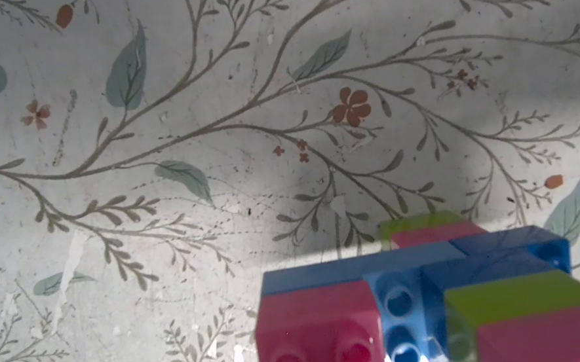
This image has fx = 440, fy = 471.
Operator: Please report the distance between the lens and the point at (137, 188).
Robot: 18.4 cm.
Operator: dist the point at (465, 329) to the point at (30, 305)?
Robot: 17.1 cm.
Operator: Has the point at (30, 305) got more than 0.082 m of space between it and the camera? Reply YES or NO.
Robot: YES.
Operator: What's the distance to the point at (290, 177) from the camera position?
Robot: 18.5 cm.
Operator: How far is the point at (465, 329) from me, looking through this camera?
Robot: 9.7 cm.
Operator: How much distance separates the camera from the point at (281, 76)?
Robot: 18.2 cm.
